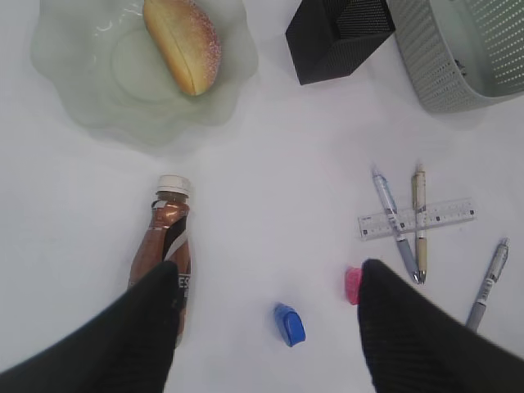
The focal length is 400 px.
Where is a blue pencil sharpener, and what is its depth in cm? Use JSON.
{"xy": [288, 325], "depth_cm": 41.1}
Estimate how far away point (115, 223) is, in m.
0.424
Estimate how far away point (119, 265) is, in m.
0.418
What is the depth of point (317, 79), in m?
0.494
